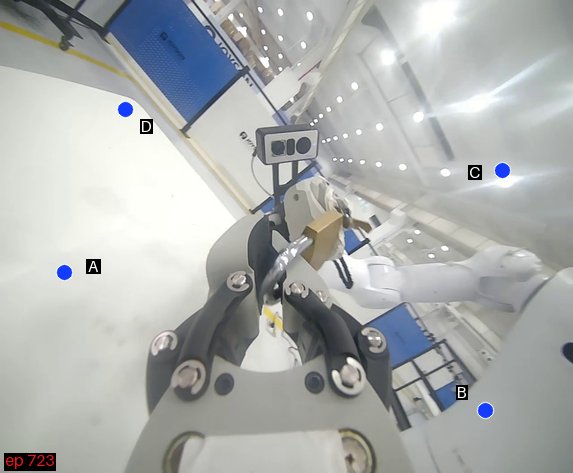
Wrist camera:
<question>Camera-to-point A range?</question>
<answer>about 19.6 cm</answer>
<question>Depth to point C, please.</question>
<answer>about 349.0 cm</answer>
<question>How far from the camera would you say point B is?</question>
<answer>about 31.4 cm</answer>
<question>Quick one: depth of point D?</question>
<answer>about 47.9 cm</answer>
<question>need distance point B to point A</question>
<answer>about 62.2 cm</answer>
